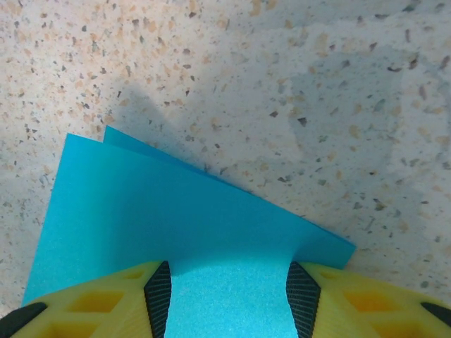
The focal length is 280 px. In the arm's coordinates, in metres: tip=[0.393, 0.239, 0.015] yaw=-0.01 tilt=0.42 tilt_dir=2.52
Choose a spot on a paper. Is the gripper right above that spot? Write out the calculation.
Paper: at (176, 211)
Spot straight below the gripper: (233, 269)
Error right in the image ~ -0.020 m
Error up in the image ~ 0.021 m
Image right, in the arm's axes = (cos(yaw), sin(yaw)) = (cos(-0.01), sin(-0.01)) = (1.000, -0.010)
Image up, in the arm's axes = (-sin(yaw), cos(yaw)) = (0.010, 1.000)
Move = error right * image right + error up * image up = -0.020 * (1.000, -0.010) + 0.021 * (0.010, 1.000) = (-0.020, 0.021) m
Target = tip + move = (0.393, 0.239) + (-0.020, 0.021) = (0.373, 0.260) m
Length of the move = sqrt((-0.020)**2 + 0.021**2) = 0.029 m
Lined up (within 0.02 m)? 0.029 >= 0.02, so no
